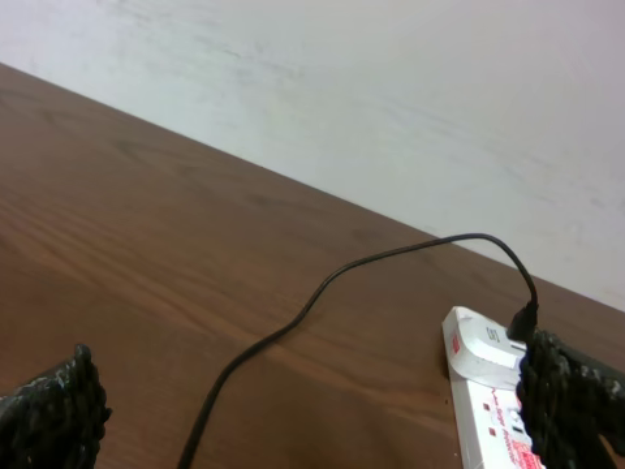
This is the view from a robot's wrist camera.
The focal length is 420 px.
How far into the scene is pixel (362,377), counting from the camera?

0.339 m

Let me know the depth of pixel (199,50).

0.577 m

Depth estimate for pixel (399,223), please.

0.614 m

